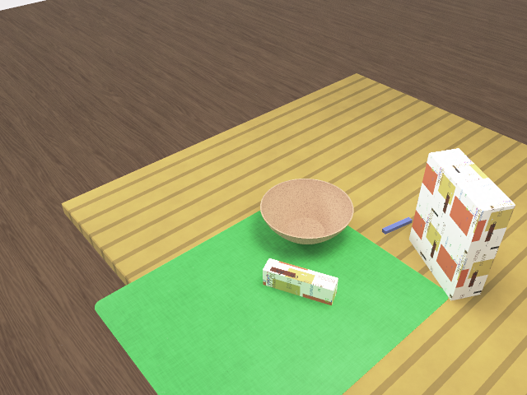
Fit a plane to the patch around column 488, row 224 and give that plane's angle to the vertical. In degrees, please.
0

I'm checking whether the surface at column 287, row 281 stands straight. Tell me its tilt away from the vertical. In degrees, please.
1

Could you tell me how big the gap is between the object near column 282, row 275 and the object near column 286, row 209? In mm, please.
43

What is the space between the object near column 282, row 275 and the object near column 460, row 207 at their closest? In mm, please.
163

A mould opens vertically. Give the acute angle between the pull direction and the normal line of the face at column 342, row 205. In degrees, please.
57

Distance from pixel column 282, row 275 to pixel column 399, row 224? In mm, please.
258

